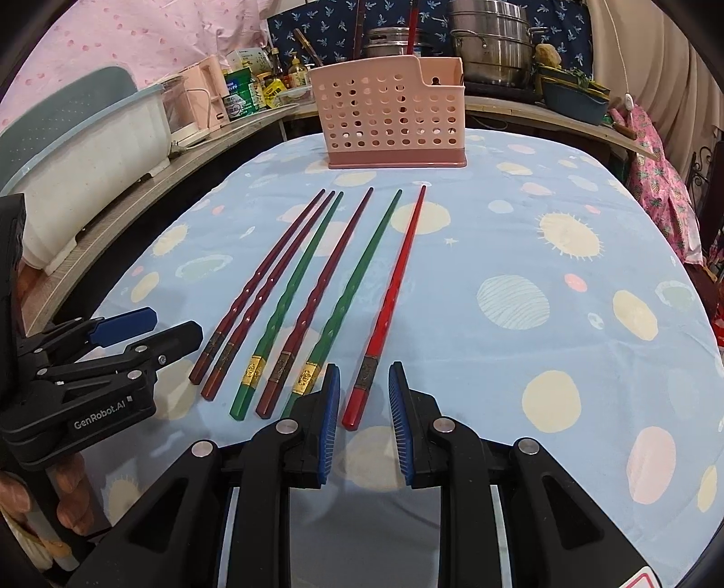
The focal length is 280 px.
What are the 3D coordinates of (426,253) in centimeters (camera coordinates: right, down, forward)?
(4.7, -3.7, 20.2)

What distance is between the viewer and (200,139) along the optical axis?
1.685 feet

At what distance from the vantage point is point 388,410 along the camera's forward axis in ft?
0.428

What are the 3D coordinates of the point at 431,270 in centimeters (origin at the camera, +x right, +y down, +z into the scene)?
(4.7, -2.3, 19.0)

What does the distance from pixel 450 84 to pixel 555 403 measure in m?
0.372

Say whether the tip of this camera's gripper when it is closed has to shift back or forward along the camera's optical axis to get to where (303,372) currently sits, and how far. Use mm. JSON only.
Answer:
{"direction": "forward", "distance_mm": 19}

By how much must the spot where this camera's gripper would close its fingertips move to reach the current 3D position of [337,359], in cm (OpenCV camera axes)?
(-1.6, -0.6, 2.5)

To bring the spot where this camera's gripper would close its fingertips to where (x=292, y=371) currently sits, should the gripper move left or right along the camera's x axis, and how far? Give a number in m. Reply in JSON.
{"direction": "left", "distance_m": 0.042}

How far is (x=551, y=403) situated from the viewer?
11.3 centimetres

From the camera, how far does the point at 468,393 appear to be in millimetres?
129

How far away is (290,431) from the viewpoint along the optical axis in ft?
0.242

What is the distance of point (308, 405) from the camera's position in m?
0.091

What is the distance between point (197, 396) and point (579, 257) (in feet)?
0.975

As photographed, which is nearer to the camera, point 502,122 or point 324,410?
point 324,410

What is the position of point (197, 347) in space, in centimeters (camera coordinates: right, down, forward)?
(-10.2, 2.7, 15.0)

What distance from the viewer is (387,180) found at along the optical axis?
0.974 feet

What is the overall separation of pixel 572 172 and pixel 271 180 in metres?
0.440

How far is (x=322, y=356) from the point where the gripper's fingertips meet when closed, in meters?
0.035

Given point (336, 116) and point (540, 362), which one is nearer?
point (540, 362)

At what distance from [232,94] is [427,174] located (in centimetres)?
83.1

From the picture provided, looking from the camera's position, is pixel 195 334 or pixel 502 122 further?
pixel 502 122

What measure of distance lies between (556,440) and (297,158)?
48.9 centimetres

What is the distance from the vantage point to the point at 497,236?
0.669 ft

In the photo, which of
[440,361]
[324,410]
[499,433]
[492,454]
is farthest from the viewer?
[440,361]

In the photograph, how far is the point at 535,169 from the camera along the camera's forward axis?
11.37 inches

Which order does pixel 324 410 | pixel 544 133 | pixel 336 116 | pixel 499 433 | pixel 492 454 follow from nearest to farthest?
1. pixel 492 454
2. pixel 324 410
3. pixel 499 433
4. pixel 336 116
5. pixel 544 133

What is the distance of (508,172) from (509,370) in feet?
0.884
